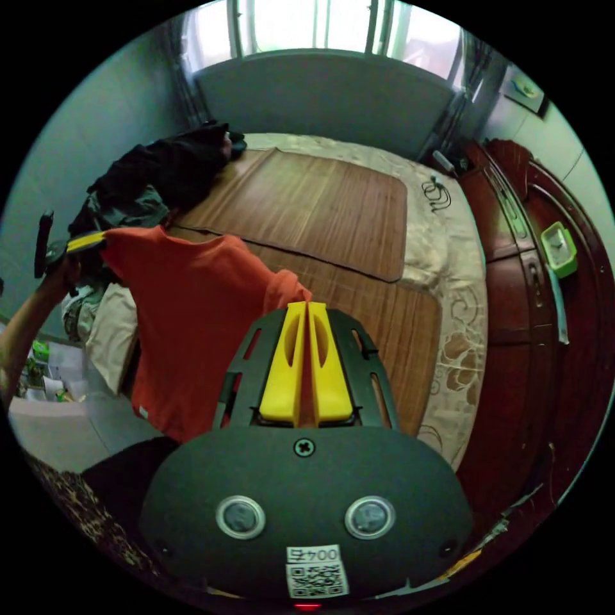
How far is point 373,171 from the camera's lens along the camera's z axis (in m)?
0.642

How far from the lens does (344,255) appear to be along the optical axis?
0.512 meters

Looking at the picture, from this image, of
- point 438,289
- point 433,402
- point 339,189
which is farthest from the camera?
point 339,189

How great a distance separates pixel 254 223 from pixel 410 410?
29.28 inches

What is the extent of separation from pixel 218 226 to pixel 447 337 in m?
0.830

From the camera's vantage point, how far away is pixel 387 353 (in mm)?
441

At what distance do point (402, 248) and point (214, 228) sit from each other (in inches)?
25.54

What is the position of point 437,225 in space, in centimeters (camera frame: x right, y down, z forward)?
(51.5, -33.8, 54.9)

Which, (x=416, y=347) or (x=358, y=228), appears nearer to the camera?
(x=416, y=347)

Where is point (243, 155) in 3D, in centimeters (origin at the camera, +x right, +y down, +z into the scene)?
(-33.5, -80.3, 67.5)

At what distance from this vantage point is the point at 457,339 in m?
0.422

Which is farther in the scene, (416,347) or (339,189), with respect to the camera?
(339,189)

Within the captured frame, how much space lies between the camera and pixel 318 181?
1.990 feet

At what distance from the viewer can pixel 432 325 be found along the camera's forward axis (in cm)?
45.9

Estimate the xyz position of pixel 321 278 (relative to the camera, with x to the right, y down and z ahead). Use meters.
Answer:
(0.036, -0.090, 0.492)

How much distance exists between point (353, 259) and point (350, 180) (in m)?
0.401

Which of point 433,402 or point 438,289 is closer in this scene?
point 433,402

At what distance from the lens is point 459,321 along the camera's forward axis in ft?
1.427

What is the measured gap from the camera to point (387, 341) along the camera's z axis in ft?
1.479

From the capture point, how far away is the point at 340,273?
49.8 cm

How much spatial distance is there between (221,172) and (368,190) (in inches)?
26.71

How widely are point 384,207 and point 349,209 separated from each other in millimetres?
144

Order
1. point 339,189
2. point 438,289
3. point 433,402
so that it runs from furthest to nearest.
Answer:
point 339,189 → point 438,289 → point 433,402
